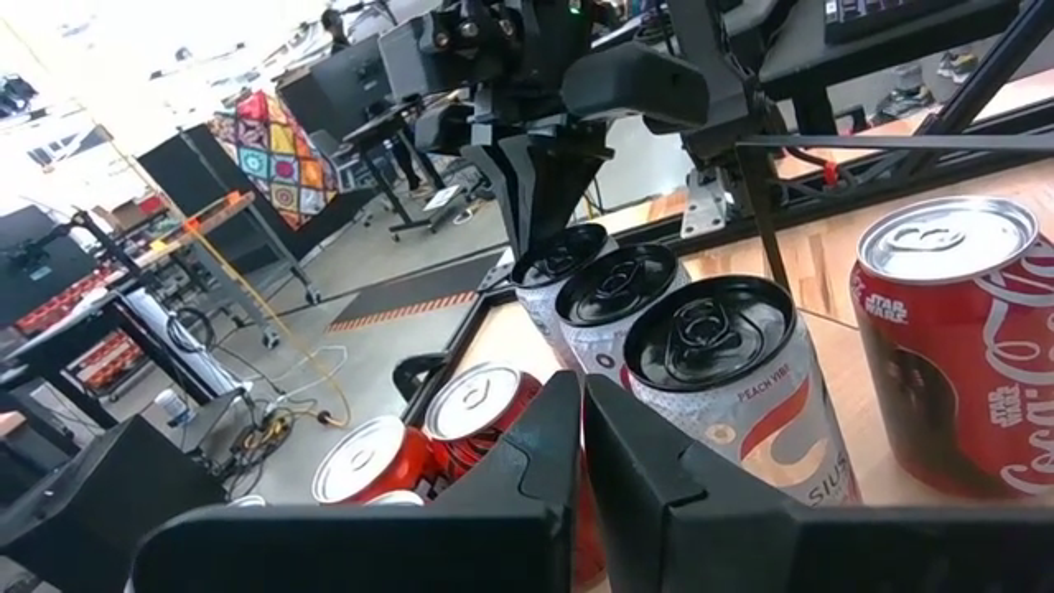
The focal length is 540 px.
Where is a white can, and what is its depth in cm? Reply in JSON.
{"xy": [620, 285], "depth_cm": 21.9}
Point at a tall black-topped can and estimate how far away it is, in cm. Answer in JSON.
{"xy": [722, 364], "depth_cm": 15.5}
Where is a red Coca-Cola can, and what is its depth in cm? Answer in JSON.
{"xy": [952, 270], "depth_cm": 18.3}
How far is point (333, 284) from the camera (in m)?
4.481
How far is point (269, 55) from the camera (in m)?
4.887
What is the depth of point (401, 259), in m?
4.167
